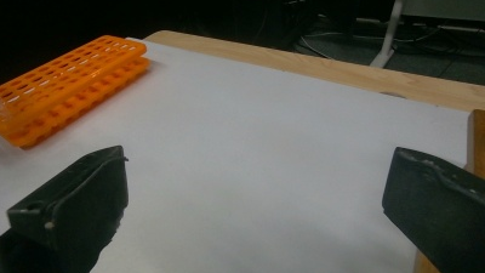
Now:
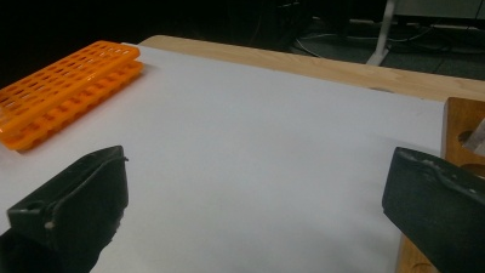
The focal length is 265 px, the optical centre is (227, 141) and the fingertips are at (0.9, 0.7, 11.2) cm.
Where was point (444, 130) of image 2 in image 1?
[470, 144]
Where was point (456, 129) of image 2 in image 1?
[483, 143]
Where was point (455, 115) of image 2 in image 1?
[482, 129]
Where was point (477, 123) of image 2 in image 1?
out of view
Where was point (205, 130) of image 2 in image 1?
[211, 131]
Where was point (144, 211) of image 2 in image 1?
[146, 210]
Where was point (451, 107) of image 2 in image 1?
[478, 120]
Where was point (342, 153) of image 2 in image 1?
[353, 159]
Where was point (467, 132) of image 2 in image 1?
out of view
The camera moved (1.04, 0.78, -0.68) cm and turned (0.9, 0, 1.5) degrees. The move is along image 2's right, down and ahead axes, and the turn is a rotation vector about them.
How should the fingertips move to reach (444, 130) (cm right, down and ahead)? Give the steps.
Match in image 1: (470, 144)
Lens distortion: small
Without the rotation = (470, 144) rotated by (-0.9, 0, -1.5) degrees = (470, 142)
Shift in x = 470 - 444 = 26 px
Pixels from centre = 470 - 227 = 243 px
Depth = (focal length × move right - pixels from centre × move ahead) / shift = (265 × 1.04 - 243 × (-0.68)) / 26 = (275.6 - (-165.24)) / 26 = 440.84 / 26 = 17.0 cm
Right of the camera ≈ 14.1 cm
Down from the camera ≈ -0.7 cm
From the fingertips = (right, down, depth) - fingertips = (14.1, -0.7, 17.0) - (0.9, 0.7, 11.2) = (13.2, -1.4, 5.8) cm
Between the fingers? no
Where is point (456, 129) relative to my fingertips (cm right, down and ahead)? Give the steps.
Match in image 1: (483, 143)
Lens distortion: small
Without the rotation = (483, 143) rotated by (-0.9, 0, -1.5) degrees = (483, 140)
Shift in x = 483 - 456 = 27 px
Pixels from centre = 483 - 227 = 256 px
Depth = (focal length × move right - pixels from centre × move ahead) / shift = (265 × 1.04 - 256 × (-0.68)) / 27 = (275.6 - (-174.08)) / 27 = 449.68 / 27 = 16.7 cm
Right of the camera ≈ 14.6 cm
Down from the camera ≈ -0.8 cm
From the fingertips = (right, down, depth) - fingertips = (14.6, -0.8, 16.7) - (0.9, 0.7, 11.2) = (13.7, -1.5, 5.5) cm
Between the fingers? no
